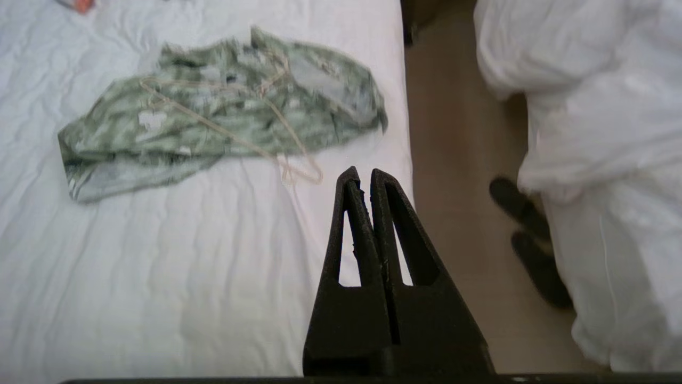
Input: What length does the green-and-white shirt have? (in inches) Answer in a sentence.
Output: I make the green-and-white shirt about 22.8 in.
